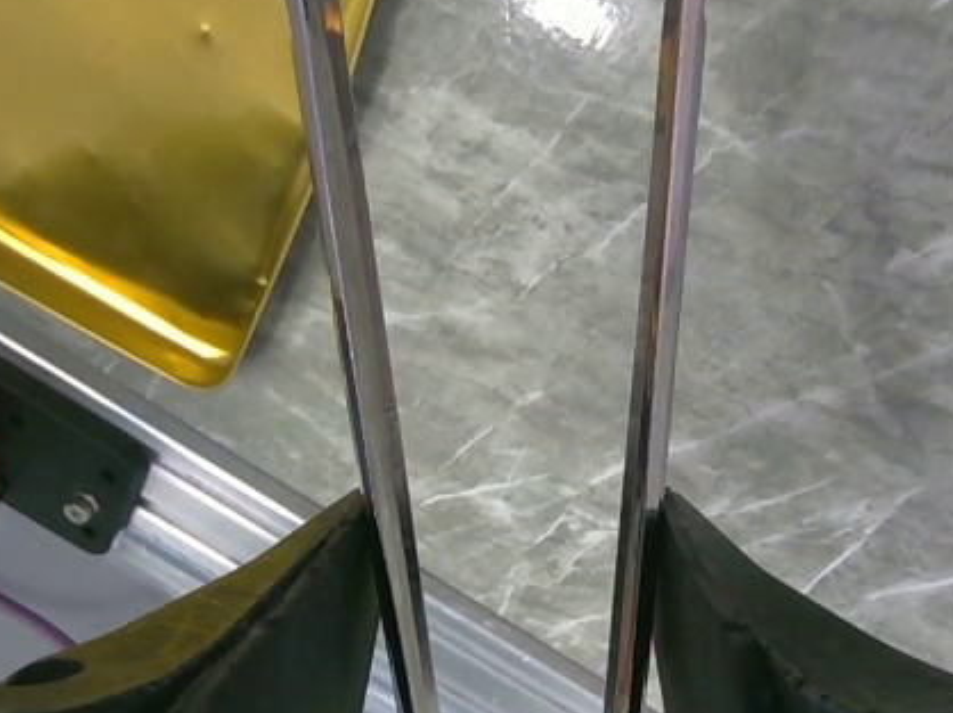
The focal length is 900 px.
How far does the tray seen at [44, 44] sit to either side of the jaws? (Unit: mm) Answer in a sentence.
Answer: In the left-right direction, the tray seen at [44, 44] is displaced from the claw by 140 mm left.
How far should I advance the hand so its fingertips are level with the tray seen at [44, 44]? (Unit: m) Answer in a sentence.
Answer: The approach-axis offset between the TCP and the tray seen at [44, 44] is 0.159 m.
